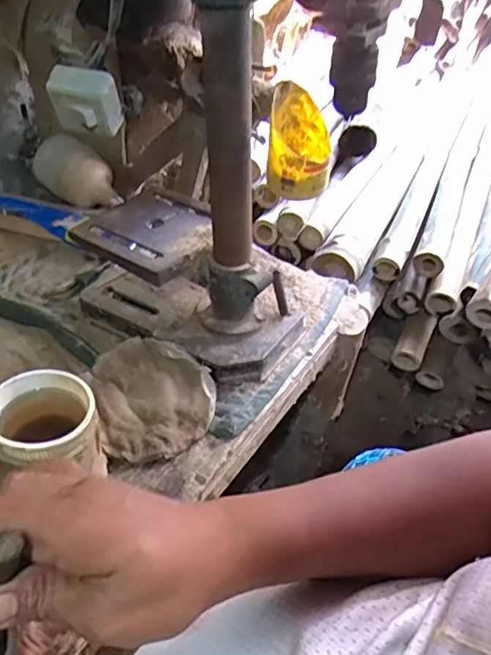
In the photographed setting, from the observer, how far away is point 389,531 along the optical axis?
0.33 m

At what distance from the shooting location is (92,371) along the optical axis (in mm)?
713

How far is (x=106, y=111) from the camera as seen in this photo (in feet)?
1.42

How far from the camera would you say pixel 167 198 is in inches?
31.65

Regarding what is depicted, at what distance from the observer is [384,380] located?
3.597 feet

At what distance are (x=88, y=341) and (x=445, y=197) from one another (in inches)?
26.42

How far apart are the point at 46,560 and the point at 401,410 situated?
95.9 centimetres

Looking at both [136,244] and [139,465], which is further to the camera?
[136,244]

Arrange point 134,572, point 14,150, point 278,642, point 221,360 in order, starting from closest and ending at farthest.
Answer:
point 134,572 < point 278,642 < point 221,360 < point 14,150

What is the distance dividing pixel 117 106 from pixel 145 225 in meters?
0.30

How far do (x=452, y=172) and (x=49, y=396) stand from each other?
86.9 cm

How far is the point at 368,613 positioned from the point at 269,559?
0.209 ft

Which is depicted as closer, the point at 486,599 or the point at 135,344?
the point at 486,599

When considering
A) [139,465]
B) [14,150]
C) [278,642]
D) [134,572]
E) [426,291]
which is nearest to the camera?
[134,572]

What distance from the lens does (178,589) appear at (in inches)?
10.71

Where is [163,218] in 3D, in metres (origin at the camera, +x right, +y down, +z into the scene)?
(-0.108, -0.144, 0.751)

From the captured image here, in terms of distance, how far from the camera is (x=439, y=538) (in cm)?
32.7

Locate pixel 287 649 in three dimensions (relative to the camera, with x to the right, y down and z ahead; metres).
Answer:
(0.022, 0.169, 0.304)

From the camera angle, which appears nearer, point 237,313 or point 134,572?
point 134,572

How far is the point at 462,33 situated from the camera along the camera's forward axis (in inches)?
78.88

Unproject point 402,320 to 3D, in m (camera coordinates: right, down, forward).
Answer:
(0.276, -0.012, 1.008)

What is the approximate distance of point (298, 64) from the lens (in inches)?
57.98

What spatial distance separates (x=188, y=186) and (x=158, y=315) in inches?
11.63
